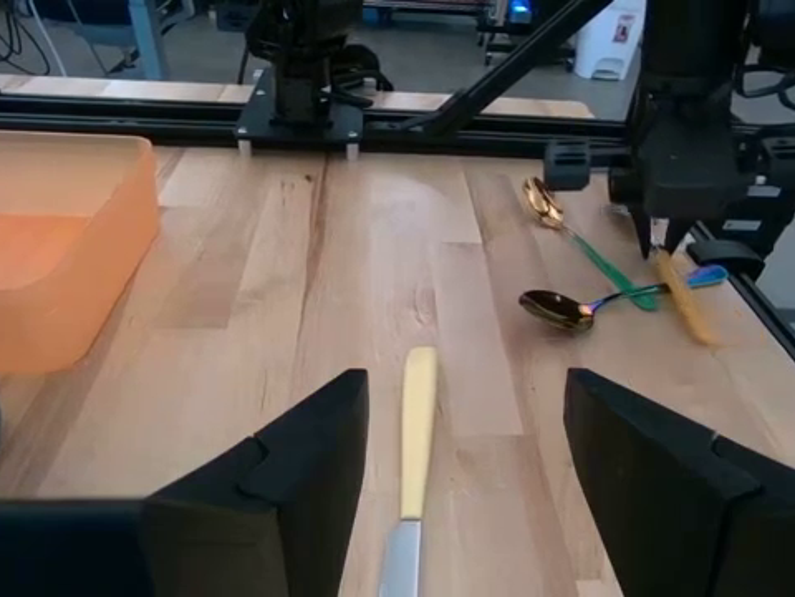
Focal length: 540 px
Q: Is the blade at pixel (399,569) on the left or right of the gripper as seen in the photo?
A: left
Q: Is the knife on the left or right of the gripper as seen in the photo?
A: left
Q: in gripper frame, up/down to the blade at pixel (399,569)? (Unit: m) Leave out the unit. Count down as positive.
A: 0.136
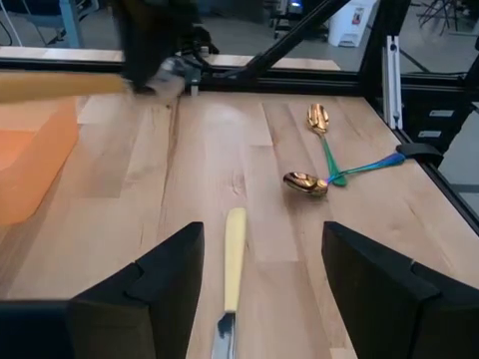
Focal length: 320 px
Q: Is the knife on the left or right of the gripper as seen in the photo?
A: left
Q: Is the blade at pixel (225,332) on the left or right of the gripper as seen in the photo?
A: left
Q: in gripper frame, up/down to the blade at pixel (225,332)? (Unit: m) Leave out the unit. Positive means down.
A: 0.133
